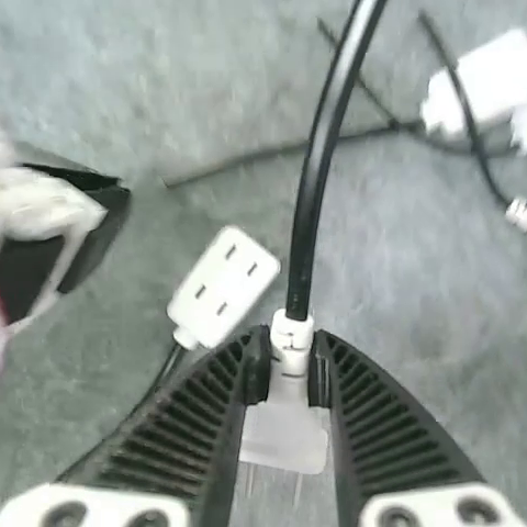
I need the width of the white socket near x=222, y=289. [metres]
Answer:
Around 0.030 metres.
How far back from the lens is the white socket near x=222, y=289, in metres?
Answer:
Around 0.218 metres.
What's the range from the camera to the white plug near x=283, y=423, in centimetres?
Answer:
Around 13.4 centimetres.
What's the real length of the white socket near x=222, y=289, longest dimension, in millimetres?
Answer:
Around 59 millimetres.
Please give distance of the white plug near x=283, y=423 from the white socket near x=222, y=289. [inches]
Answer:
Around 3.8 inches.
